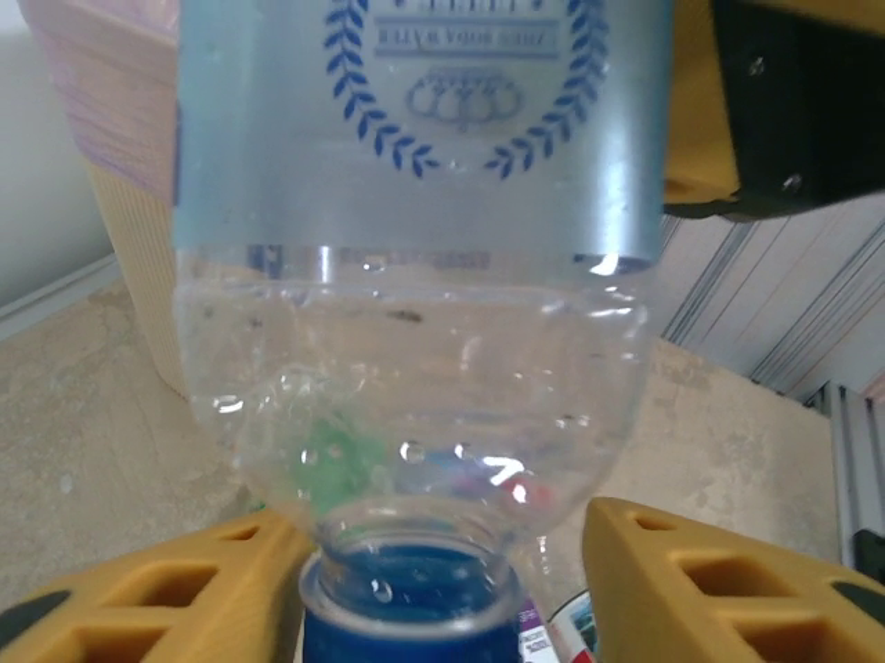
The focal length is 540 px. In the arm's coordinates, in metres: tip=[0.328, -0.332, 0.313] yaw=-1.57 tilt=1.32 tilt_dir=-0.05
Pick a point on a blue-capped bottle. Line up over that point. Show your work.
Blue-capped bottle: pixel (422, 180)
Where the gripper would land: (441, 524)
Error right in the picture ≈ -0.013 m
Error up in the picture ≈ 0.012 m
Picture right, in the arm's axes = (cos(yaw), sin(yaw)) = (cos(-1.57), sin(-1.57)) = (0.001, -1.000)
Picture up, in the arm's axes = (-sin(yaw), cos(yaw)) = (1.000, 0.001)
Move = error right × picture right + error up × picture up = -0.013 × (0.001, -1.000) + 0.012 × (1.000, 0.001) = (0.012, 0.013) m
New position = tip + move = (0.328, -0.332) + (0.012, 0.013) = (0.340, -0.319) m
Distance to move = √(0.012² + 0.013²) = 0.018 m
Lined up before the move (within 0.02 m)? 0.018 < 0.02, so yes
